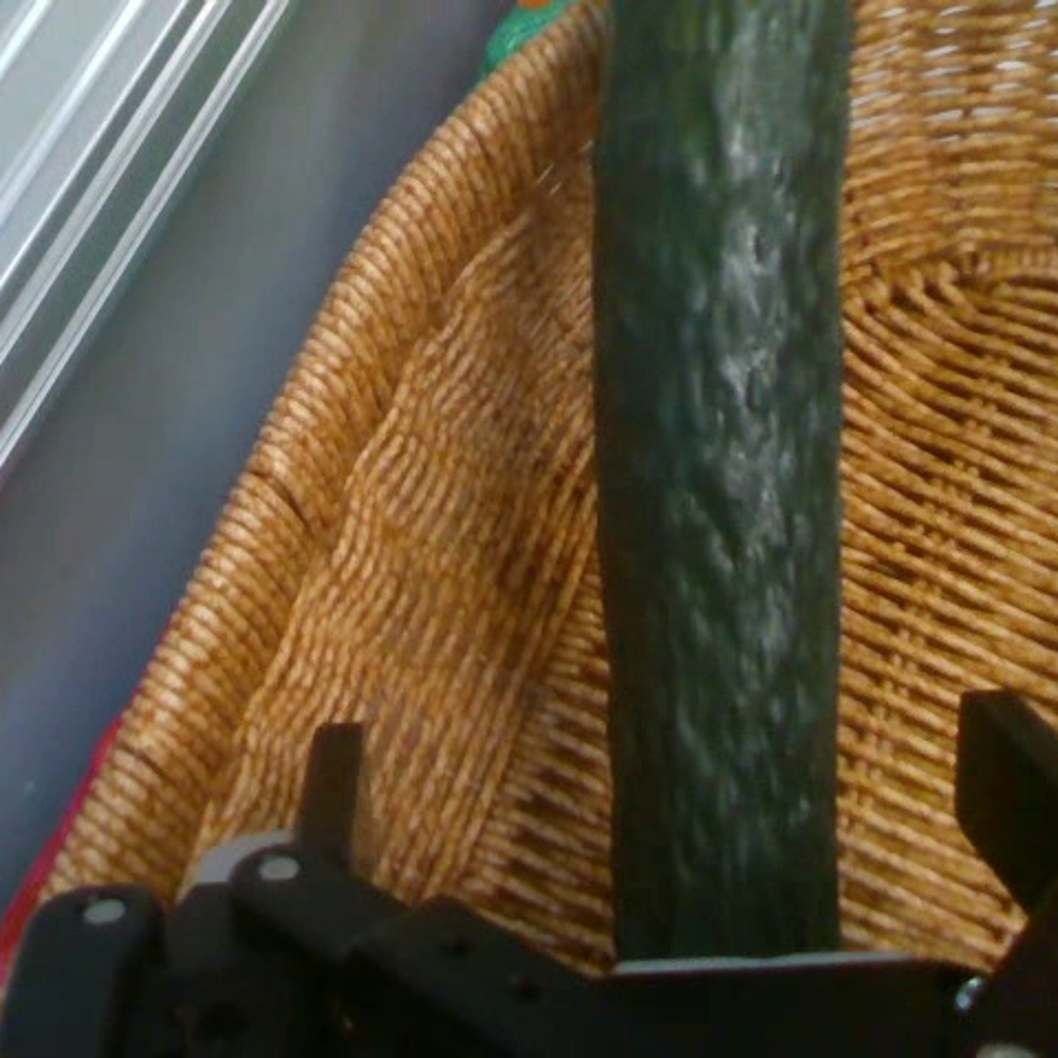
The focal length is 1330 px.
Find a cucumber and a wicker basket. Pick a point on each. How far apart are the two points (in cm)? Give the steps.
Cucumber: pixel (724, 120), depth ≈ 18.5 cm
Wicker basket: pixel (395, 578), depth ≈ 23.5 cm
Offset in the image plane ≈ 8.0 cm
Depth offset = 23.5 − 18.5 = 5.0 cm
Distance = √(offset in the image plane² + depth offset²) = √(8.0² + 5.0²) = 9.4 cm
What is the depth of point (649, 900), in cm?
18.8
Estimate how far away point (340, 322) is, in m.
0.215
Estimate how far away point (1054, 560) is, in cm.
24.6
